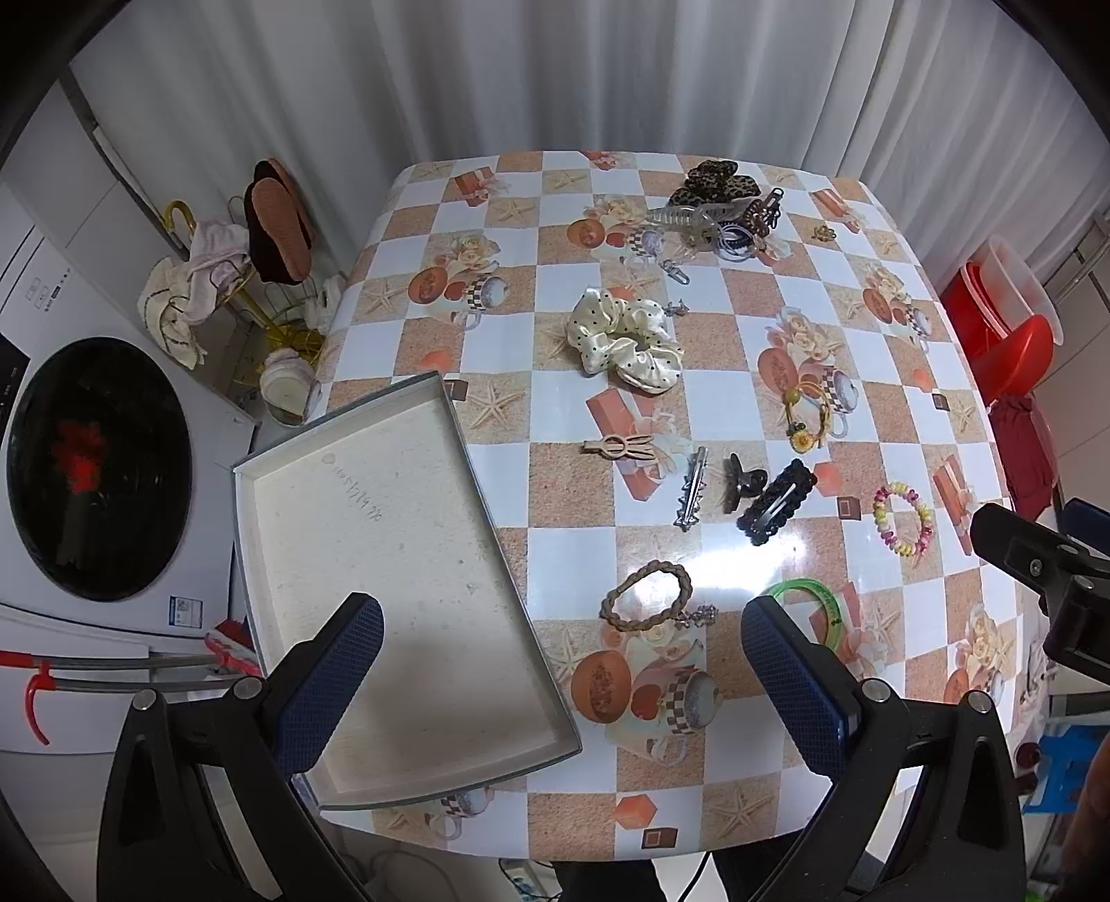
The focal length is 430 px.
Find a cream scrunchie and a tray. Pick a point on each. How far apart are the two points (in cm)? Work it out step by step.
Cream scrunchie: pixel (607, 327), depth ≈ 33.4 cm
Tray: pixel (372, 502), depth ≈ 31.4 cm
Difference across the image ≈ 23.5 cm
Depth difference = 33.4 - 31.4 = 2.0 cm
Distance = sqrt(difference across the image^2 + depth difference^2) = sqrt(23.5^2 + 2.0^2) = 23.6 cm
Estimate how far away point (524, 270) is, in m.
0.397
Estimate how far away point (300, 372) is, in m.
0.805
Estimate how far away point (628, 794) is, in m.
0.242
